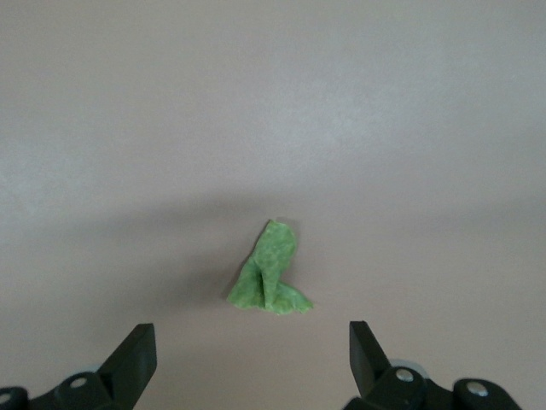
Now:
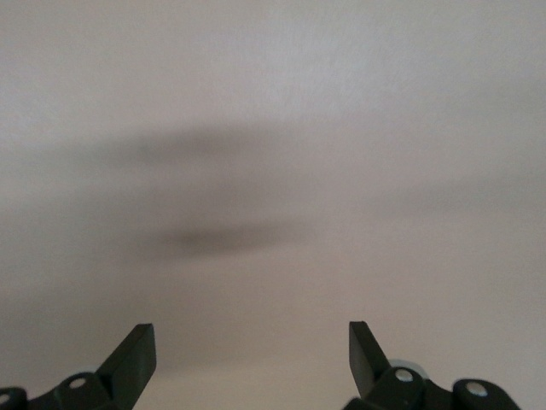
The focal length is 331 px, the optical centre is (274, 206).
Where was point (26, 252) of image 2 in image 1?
[62, 280]
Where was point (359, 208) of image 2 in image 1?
[361, 222]
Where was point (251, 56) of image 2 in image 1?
[256, 97]
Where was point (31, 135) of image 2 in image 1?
[72, 174]
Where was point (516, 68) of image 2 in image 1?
[484, 90]
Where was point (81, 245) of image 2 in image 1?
[111, 271]
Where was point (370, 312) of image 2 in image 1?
[383, 324]
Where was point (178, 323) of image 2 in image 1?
[199, 344]
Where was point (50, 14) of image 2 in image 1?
[94, 76]
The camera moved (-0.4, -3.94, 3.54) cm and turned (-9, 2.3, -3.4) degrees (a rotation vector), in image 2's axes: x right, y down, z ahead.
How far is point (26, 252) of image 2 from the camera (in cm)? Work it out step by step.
In image 1: (62, 280)
Lens distortion: small
Corrected for the turn = (62, 280) rotated by (9, -2.3, 3.4) degrees = (45, 215)
Disparity in y = 215 - 252 = -37 px
Pixels from centre = 215 - 206 = 9 px
Depth = (focal length · move down - pixels from centre · move ahead) / disparity = (331 · (-3.94) - 9 · 3.54) / (-37) = (-1304.14 - 31.86) / (-37) = -1336 / (-37) = 36.1 cm
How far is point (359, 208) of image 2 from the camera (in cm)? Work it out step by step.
In image 1: (361, 222)
Lens distortion: small
Corrected for the turn = (361, 222) rotated by (9, -2.3, 3.4) degrees = (348, 175)
Disparity in y = 175 - 208 = -33 px
Pixels from centre = 175 - 206 = -31 px
Depth = (focal length · move down - pixels from centre · move ahead) / disparity = (331 · (-3.94) - (-31) · 3.54) / (-33) = (-1304.14 - (-109.74)) / (-33) = -1194.4 / (-33) = 36.2 cm
